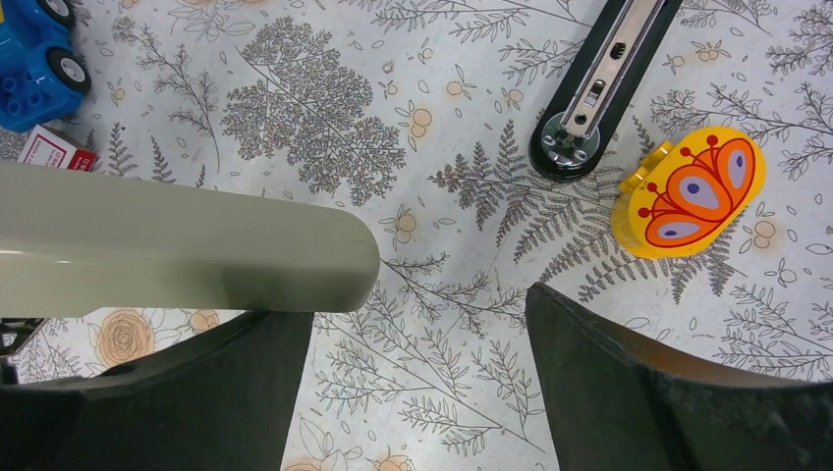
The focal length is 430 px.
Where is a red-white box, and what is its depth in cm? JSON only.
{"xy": [55, 149], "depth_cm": 26.1}
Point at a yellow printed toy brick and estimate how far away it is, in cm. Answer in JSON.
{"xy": [689, 191], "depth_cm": 18.3}
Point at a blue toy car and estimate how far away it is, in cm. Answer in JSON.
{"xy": [35, 58], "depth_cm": 25.1}
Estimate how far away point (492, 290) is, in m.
0.226
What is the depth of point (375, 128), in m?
0.243
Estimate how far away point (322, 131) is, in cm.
24.9
